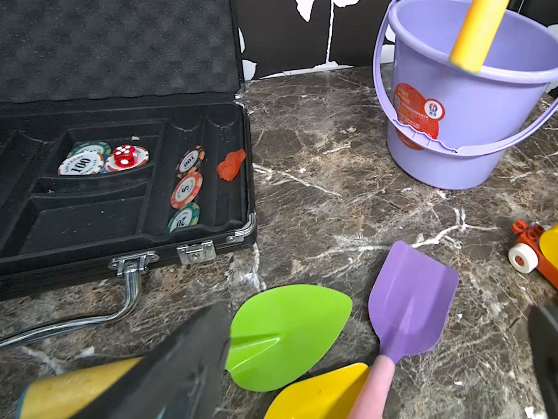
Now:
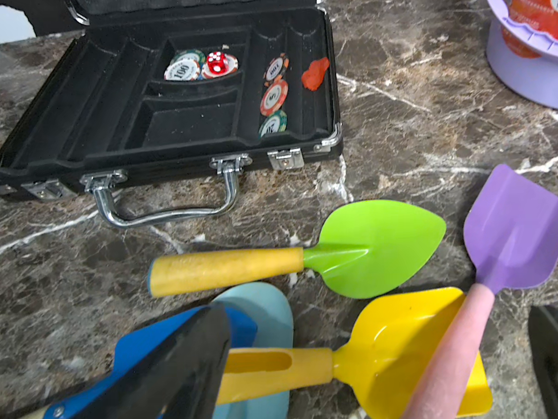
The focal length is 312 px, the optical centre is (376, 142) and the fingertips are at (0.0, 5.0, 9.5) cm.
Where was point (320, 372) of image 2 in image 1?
out of view
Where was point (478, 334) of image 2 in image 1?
[380, 405]
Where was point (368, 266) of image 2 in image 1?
[278, 355]
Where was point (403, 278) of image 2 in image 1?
[312, 361]
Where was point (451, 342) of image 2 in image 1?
[355, 418]
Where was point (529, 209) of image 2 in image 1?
[422, 279]
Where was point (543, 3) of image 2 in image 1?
[420, 111]
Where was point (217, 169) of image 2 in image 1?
[118, 270]
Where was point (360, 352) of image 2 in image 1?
out of view
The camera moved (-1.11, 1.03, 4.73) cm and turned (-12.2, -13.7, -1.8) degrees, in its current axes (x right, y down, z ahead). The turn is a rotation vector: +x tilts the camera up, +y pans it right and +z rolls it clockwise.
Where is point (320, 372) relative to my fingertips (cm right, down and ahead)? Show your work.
Same point in image 1: out of view, so can't triangulate
Depth by eye ≈ 18.8 cm
Right of the camera ≈ -3.3 cm
Down from the camera ≈ 13.0 cm
Offset = (right, down, depth) − fingertips = (-3.3, 13.0, 18.8) − (0.0, 5.0, 9.5) = (-3.3, 8.0, 9.3) cm
Between the fingers? no
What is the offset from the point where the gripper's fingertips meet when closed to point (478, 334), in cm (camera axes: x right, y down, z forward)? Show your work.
Same point in image 1: (380, 405)
Lens distortion: small
Without the rotation = (380, 405) rotated by (12.2, 13.7, 1.8) degrees = (444, 313)
Shift in x = 444 − 478 = -34 px
Pixels from centre = 444 − 376 = 68 px
Depth = (focal length × move right − pixels from centre × move ahead) ÷ shift = (312 × (-1.11) − 68 × 4.73) ÷ (-34) = (-346.32 − 321.64) ÷ (-34) = -667.96 ÷ (-34) = 19.6 cm
Right of the camera ≈ 6.5 cm
Down from the camera ≈ 11.4 cm
Offset = (right, down, depth) − fingertips = (6.5, 11.4, 19.6) − (0.0, 5.0, 9.5) = (6.5, 6.4, 10.1) cm
Between the fingers? no
